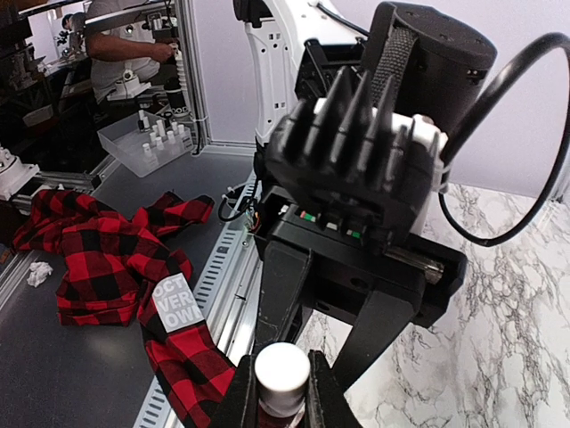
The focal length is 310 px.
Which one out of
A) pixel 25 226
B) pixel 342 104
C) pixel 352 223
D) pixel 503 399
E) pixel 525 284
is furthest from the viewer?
pixel 25 226

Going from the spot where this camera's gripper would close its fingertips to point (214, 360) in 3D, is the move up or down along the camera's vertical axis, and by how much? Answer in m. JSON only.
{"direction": "down", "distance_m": 0.125}

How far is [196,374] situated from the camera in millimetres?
316

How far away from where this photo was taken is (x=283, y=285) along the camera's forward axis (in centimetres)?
11.8

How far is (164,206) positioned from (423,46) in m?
0.55

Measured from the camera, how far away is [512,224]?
53.0 centimetres

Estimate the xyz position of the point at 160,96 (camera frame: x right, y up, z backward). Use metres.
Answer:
(-0.458, 0.450, -1.093)

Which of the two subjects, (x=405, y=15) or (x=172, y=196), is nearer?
(x=405, y=15)

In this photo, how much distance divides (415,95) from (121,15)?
3.035 feet

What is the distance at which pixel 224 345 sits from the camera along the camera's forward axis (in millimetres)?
382

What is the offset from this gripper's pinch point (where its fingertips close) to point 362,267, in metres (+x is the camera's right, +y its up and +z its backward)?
(0.033, 0.030, -0.024)

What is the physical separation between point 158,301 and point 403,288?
328mm

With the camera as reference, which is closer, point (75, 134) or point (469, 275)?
point (469, 275)

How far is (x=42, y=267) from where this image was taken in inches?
17.81

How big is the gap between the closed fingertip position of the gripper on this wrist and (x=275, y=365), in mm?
17

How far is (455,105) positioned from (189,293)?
354mm

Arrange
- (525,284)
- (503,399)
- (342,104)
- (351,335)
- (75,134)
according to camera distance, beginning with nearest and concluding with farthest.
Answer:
(342,104)
(351,335)
(503,399)
(525,284)
(75,134)

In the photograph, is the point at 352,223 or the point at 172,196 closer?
the point at 352,223

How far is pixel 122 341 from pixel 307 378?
0.41m

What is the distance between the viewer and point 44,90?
2.19m

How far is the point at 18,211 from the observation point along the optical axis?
25.10 inches

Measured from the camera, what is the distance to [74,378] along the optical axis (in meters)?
0.33

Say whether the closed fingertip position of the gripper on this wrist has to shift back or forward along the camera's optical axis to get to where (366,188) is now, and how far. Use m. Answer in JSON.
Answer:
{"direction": "back", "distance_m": 0.039}

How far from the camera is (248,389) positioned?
0.07m

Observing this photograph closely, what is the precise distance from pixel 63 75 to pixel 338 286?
11.136 ft

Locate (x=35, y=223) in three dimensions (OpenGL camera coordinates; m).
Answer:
(-0.571, -0.028, -0.569)

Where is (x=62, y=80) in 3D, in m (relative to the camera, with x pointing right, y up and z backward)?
(-2.150, 1.308, -2.368)
